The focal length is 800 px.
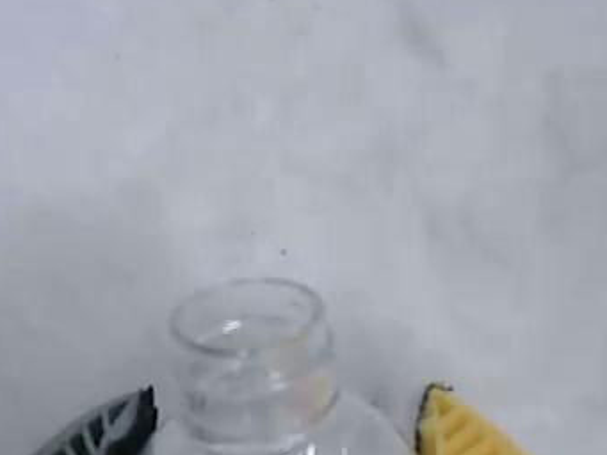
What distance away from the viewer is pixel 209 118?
12.4cm

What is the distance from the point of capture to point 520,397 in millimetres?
134

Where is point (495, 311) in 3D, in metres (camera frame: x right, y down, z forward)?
(0.031, 0.014, 0.131)

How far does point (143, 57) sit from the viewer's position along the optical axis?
123 mm

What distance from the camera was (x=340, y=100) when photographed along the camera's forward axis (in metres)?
0.124

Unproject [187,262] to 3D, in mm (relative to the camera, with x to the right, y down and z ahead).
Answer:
(-19, 6, 129)

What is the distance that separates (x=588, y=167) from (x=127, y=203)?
7.1 centimetres

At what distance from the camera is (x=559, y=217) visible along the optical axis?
0.418 ft

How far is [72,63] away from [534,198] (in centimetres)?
7.4

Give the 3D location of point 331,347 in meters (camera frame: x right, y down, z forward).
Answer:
(0.005, 0.019, 0.129)

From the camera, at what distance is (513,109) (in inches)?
4.87

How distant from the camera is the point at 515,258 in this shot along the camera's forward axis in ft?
0.423

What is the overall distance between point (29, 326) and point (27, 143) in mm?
31

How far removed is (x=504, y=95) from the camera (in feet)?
0.405

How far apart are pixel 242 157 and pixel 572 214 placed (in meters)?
0.051

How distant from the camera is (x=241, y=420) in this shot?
12.9cm

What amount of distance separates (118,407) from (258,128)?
5.3 cm

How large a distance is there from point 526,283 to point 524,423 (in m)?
0.025
